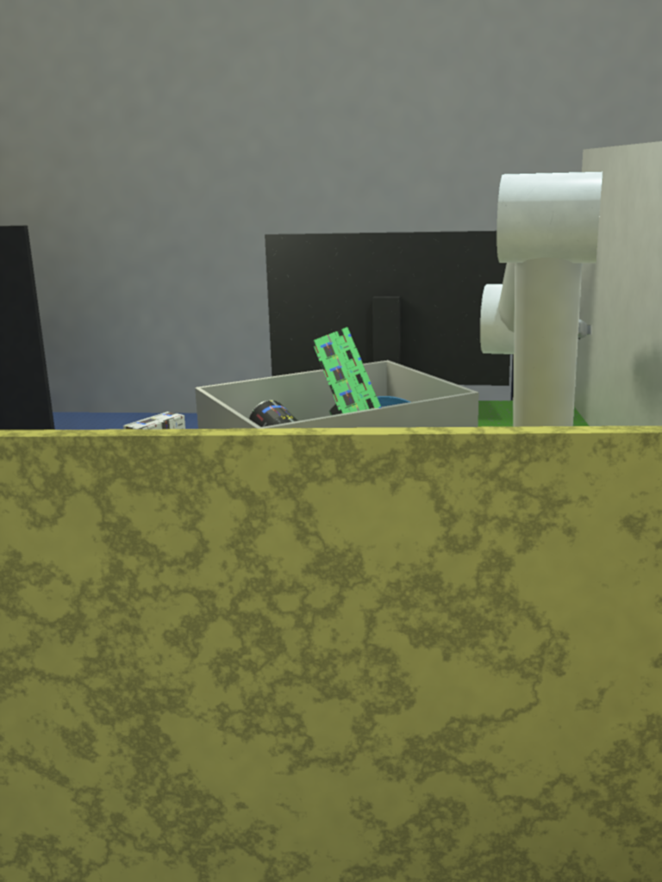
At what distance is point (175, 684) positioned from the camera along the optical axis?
0.82m

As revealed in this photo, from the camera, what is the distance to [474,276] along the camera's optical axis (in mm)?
1712

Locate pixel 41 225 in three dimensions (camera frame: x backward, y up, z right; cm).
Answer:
(-440.1, 113.0, -151.3)

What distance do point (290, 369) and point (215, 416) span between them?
0.44 metres

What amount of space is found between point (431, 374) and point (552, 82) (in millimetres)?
2727

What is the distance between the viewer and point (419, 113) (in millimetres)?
4011

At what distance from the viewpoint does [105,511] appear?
30.37 inches

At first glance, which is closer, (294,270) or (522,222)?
(522,222)

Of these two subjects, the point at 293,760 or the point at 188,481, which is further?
the point at 293,760

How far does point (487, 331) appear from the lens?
1.21 m

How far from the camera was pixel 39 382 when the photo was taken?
3975 mm

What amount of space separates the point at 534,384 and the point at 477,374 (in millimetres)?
721

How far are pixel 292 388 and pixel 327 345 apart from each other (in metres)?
0.20

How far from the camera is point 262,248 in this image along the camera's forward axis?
4298mm

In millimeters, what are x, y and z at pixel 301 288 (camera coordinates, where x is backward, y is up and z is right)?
(-1782, 322, -63)

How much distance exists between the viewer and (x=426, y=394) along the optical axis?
1553mm

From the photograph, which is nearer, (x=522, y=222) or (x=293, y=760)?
(x=293, y=760)
